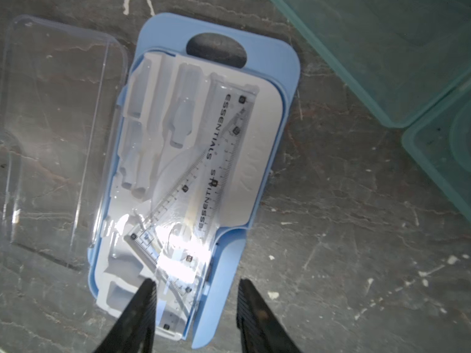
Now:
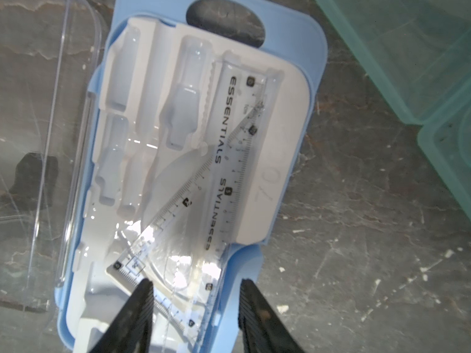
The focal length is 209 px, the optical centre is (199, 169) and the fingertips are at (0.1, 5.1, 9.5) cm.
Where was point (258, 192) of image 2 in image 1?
[240, 183]
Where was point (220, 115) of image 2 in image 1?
[210, 121]
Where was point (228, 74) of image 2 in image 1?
[215, 89]
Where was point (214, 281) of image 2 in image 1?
[206, 256]
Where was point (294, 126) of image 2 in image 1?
[270, 130]
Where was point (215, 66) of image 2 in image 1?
[204, 84]
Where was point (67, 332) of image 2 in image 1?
[94, 284]
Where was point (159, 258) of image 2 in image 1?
[164, 232]
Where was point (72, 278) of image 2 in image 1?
[100, 242]
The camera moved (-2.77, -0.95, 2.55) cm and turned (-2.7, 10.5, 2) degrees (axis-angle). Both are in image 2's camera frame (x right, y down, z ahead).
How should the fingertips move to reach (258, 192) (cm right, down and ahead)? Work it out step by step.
In image 1: (240, 183)
Lens distortion: small
With the camera's turn undone = (240, 183) rotated by (2.7, -10.5, -2) degrees = (201, 172)
Parallax in x = 201 - 258 = -57 px
Pixels from centre = 201 - 199 = 2 px
Depth = (focal length · move right - pixels from centre · move ahead) / parallax = (209 · (-2.77) - 2 · 2.55) / (-57) = (-578.93 - 5.1) / (-57) = -584.03 / (-57) = 10.2 cm
Right of the camera = (x - centre x) · depth / focal length = (258 - 199) · 10.2 / 209 = 2.9 cm
Down from the camera = (y - centre y) · depth / focal length = (192 - 169) · 10.2 / 209 = 1.1 cm
From the fingertips = (right, down, depth) - fingertips = (2.9, 1.1, 10.2) - (0.1, 5.1, 9.5) = (2.8, -4.0, 0.7) cm
Between the fingers? no
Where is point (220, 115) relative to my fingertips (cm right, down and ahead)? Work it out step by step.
In image 1: (210, 121)
Lens distortion: small
With the camera's turn undone = (210, 121) rotated by (2.7, -10.5, -2) degrees = (170, 110)
Parallax in x = 170 - 220 = -50 px
Pixels from centre = 170 - 199 = -29 px
Depth = (focal length · move right - pixels from centre · move ahead) / parallax = (209 · (-2.77) - (-29) · 2.55) / (-50) = (-578.93 - (-73.95)) / (-50) = -504.98 / (-50) = 10.1 cm
Right of the camera ≈ 1.0 cm
Down from the camera ≈ -2.4 cm
From the fingertips = (right, down, depth) - fingertips = (1.0, -2.4, 10.1) - (0.1, 5.1, 9.5) = (0.9, -7.5, 0.6) cm
Between the fingers? no
